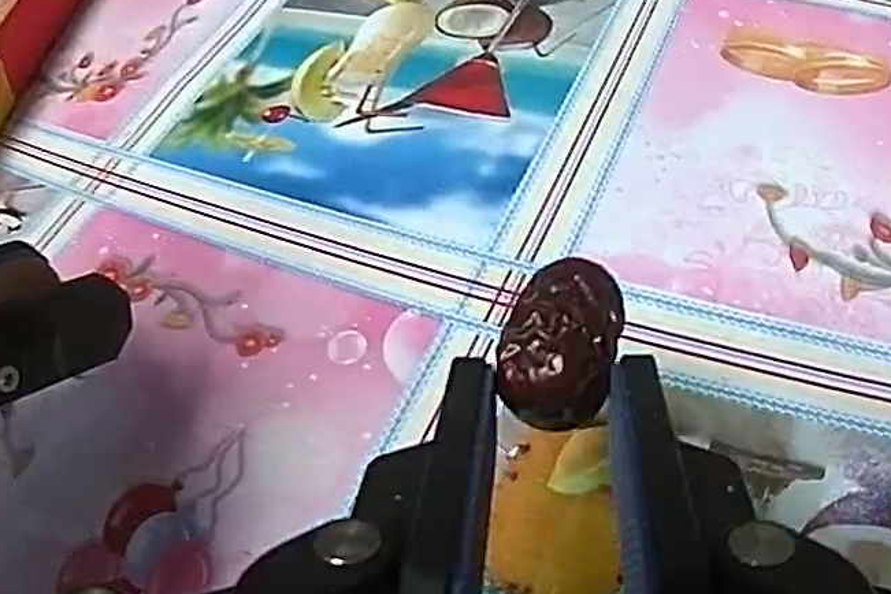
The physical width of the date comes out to 17 millimetres.
